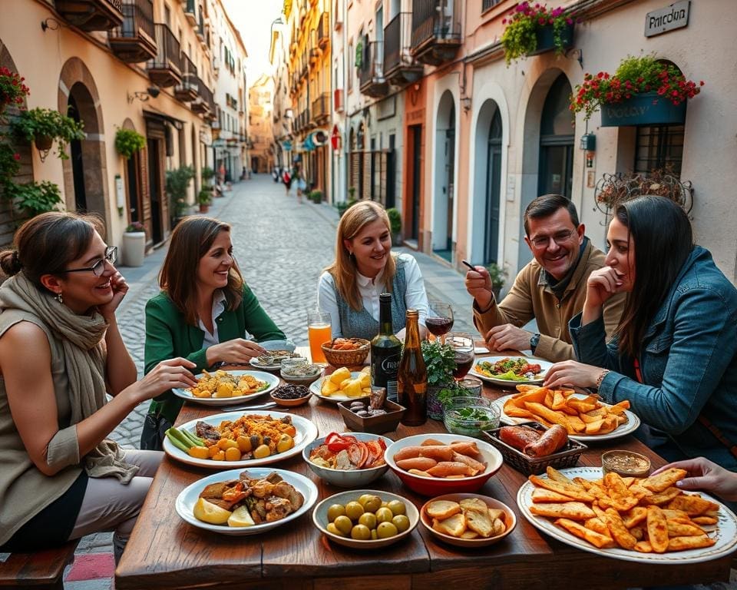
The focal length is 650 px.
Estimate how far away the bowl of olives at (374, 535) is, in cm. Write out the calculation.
Opposite edges: (312, 519), (419, 519)
Real span ≈ 27.8 cm
Span in the image = 419 - 312 = 107 px
Distance = focal length × real span / span in the image = 650 × 27.8 / 107 = 168.9 cm
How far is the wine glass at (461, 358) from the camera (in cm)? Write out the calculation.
Opposite edges: (450, 332), (462, 378)
Real span ≈ 18.9 cm
Span in the image = √((462 - 450)² + (378 - 332)²) = 48 px
Distance = focal length × real span / span in the image = 650 × 18.9 / 48 = 255.9 cm
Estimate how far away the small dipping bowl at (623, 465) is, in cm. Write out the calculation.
Opposite edges: (601, 462), (651, 465)
Real span ≈ 15.3 cm
Span in the image = √((651 - 601)² + (465 - 462)²) = 50 px
Distance = focal length × real span / span in the image = 650 × 15.3 / 50 = 198.9 cm
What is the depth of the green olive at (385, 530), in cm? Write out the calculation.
Opposite edges: (376, 530), (397, 530)
Real span ≈ 5.5 cm
Span in the image = 397 - 376 = 21 px
Distance = focal length × real span / span in the image = 650 × 5.5 / 21 = 170.2 cm
